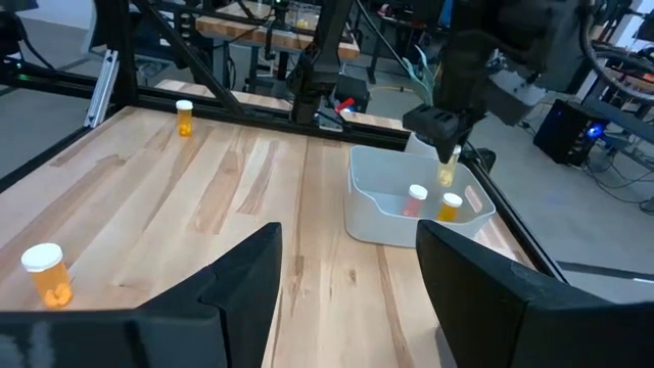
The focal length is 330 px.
Looking at this frame, should the TCP go left to align with the white cap at (42, 257)? Return a boolean. Answer: true
What's the depth to the white cap at (42, 257)? In mm, please. Number only. Answer: 275
Where is the white cap at (42, 257) vertically relative to where my hand is pointing, in the wrist camera image? In mm, please. Number only. Positive means up. Answer: -100
